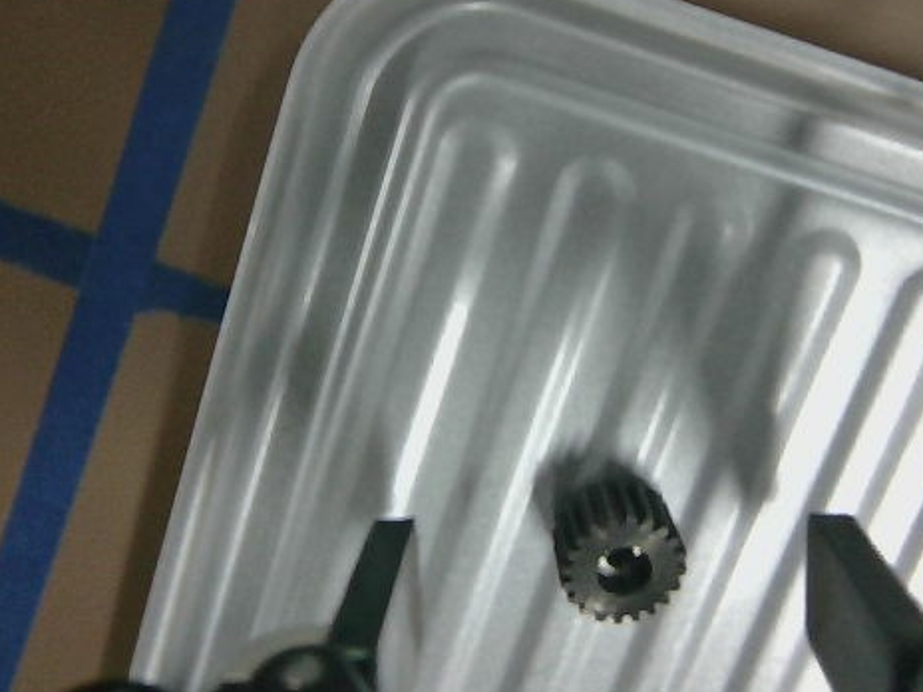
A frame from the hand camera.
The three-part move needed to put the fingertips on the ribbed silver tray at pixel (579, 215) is 1cm to the left, 6cm up and 0cm forward.
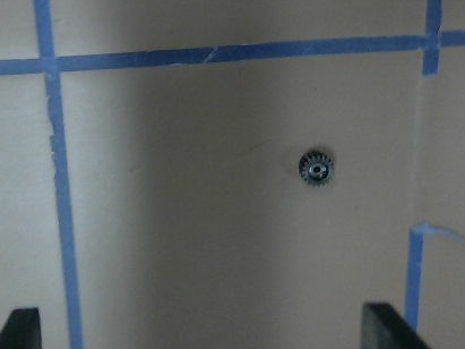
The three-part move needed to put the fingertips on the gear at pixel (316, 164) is 9cm to the right, 1cm up and 19cm forward.
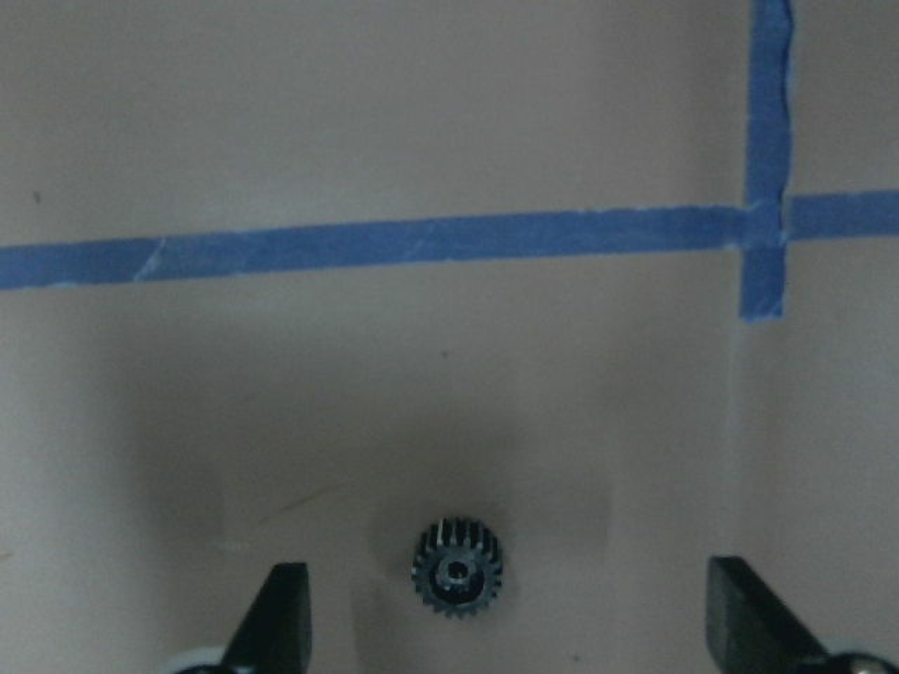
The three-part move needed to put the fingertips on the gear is 1cm to the left, 0cm up and 0cm back.
